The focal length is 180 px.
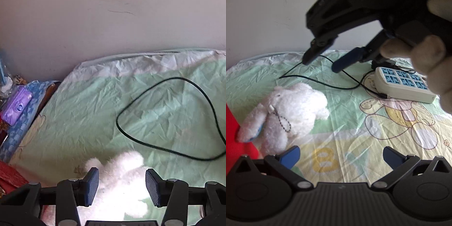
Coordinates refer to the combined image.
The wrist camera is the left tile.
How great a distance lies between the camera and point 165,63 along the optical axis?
0.37 meters

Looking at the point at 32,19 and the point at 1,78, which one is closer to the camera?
the point at 32,19

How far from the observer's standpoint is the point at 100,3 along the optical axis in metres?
0.39

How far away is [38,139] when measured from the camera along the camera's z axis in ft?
1.49

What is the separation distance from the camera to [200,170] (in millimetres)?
209

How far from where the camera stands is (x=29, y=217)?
0.180 ft

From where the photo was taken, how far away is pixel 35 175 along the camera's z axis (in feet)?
1.22

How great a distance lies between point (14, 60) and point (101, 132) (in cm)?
84.4

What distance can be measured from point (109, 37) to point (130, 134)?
11.73 inches

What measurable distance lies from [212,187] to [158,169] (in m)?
0.18

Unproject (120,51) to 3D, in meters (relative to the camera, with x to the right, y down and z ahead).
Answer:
(0.019, -0.174, 0.496)

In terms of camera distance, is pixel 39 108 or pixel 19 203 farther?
pixel 39 108

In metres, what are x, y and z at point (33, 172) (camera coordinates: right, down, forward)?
(-0.189, 0.135, 0.383)

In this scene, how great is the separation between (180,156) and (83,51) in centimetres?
47.2

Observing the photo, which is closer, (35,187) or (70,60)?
(35,187)

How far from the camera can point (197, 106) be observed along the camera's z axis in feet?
0.89

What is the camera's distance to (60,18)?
1.599 ft
